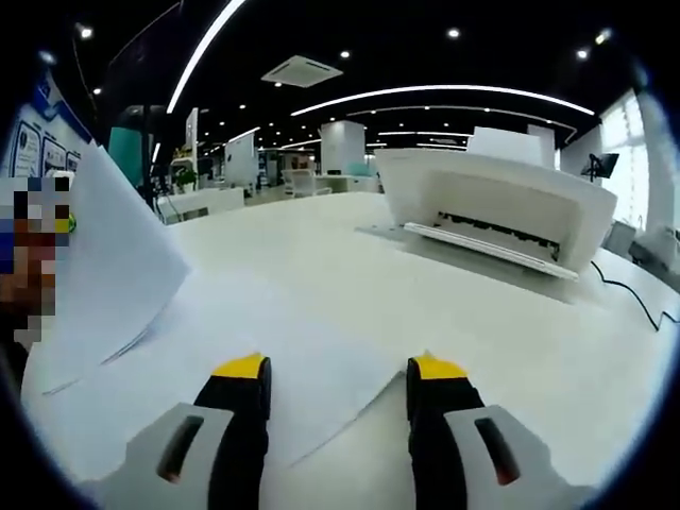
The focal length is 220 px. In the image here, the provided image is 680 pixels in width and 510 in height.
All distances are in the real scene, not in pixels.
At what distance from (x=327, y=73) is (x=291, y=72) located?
0.547 metres

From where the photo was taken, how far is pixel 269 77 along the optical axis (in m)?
2.441

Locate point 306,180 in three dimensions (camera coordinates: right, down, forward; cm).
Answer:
(-51.5, -124.7, 338.5)

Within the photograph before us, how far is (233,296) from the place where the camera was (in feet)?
0.630

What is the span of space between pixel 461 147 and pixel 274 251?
6024 millimetres

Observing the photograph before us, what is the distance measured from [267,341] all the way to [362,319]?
7.3 cm

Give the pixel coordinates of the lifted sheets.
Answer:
(106, 267)

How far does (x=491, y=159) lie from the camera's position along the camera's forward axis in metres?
0.228

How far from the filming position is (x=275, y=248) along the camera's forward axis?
1.044 feet

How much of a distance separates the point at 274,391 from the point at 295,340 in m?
0.044

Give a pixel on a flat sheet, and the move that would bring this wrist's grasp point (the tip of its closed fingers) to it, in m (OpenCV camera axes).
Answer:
[308, 372], offset (-0.029, 0.011, -0.009)

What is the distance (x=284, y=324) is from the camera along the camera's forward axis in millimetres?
160

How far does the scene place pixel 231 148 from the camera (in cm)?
243.1

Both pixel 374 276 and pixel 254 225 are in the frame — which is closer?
pixel 374 276

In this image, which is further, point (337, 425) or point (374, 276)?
point (374, 276)

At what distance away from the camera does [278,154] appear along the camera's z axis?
5035mm

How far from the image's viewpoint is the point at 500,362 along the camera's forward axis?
4.31 inches

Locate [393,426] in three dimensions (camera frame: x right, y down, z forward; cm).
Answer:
(2.6, 8.1, 8.3)

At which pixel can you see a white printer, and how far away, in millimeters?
(499,207), 288 millimeters

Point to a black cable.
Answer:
(642, 305)

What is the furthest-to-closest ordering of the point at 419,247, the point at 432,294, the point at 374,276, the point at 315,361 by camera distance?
the point at 419,247 → the point at 374,276 → the point at 432,294 → the point at 315,361
